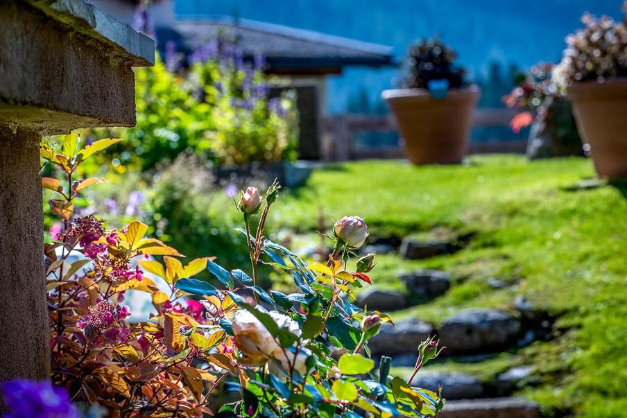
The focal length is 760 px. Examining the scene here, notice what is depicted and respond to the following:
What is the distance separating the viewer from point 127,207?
3977 mm

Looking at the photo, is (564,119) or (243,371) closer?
(243,371)

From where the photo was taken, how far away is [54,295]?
1370 mm

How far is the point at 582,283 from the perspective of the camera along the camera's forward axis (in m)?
4.26

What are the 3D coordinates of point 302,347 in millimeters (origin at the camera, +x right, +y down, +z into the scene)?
(-14, 175, 957)

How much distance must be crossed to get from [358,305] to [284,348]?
352cm

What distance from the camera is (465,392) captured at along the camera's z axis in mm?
3516

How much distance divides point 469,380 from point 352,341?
104 inches

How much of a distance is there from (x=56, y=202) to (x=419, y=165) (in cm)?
790

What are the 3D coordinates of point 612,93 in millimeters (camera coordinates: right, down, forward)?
(2101, -815, 5326)

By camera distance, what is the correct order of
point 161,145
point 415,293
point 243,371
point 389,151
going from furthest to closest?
point 389,151 → point 161,145 → point 415,293 → point 243,371

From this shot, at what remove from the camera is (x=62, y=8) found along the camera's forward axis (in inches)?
33.8

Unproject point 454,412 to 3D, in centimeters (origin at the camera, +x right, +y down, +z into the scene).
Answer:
(61, 89, 330)

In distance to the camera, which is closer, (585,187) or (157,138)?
(585,187)

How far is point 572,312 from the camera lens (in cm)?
399

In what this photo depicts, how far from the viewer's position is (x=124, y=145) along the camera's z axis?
268 inches

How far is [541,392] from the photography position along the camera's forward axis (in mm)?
3442

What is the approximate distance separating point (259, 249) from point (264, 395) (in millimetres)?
227

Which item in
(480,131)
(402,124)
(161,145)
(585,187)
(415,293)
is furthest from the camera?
(480,131)

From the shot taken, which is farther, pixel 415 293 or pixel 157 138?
pixel 157 138

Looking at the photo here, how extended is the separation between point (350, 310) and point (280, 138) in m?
6.75

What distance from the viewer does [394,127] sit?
13450 millimetres

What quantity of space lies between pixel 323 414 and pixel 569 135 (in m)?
9.04
